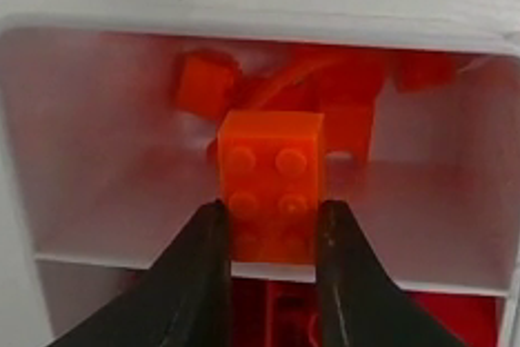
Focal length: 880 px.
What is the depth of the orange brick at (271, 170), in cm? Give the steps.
True size ≈ 2.5 cm
Edge pixels: (271, 112), (271, 261)
Apparent size = 261 - 112 = 149 px
Distance = focal length × true size / apparent size = 880 × 2.5 / 149 = 14.8 cm
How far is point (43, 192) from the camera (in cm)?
17.3
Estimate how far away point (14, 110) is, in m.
0.159
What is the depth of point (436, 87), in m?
0.266
